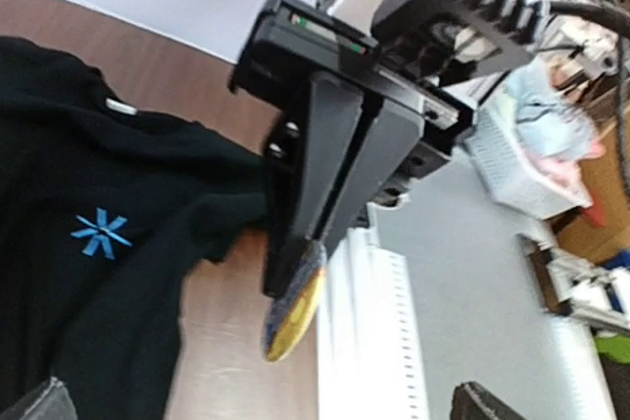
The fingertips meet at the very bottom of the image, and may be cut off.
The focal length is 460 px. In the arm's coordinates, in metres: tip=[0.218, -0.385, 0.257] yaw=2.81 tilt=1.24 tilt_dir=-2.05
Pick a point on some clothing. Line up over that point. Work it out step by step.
Clothing: at (11, 228)
Spot straight below the gripper: below the picture
Gap right in the picture ~ -0.126 m
Gap up in the picture ~ 0.181 m
Picture right, in the arm's axes = (cos(yaw), sin(yaw)) = (cos(2.81), sin(2.81)) = (-0.946, 0.326)
Picture up, in the arm's axes = (-sin(yaw), cos(yaw)) = (-0.326, -0.946)
Move = gap right * picture right + gap up * picture up = -0.126 * (-0.946, 0.326) + 0.181 * (-0.326, -0.946) = (0.060, -0.212) m
Goal = tip + move = (0.218, -0.385) + (0.060, -0.212) = (0.278, -0.597) m
Distance to move = sqrt(0.060**2 + (-0.212)**2) = 0.220 m
Lined up before moving (within 0.02 m)? 0.220 >= 0.02, so no
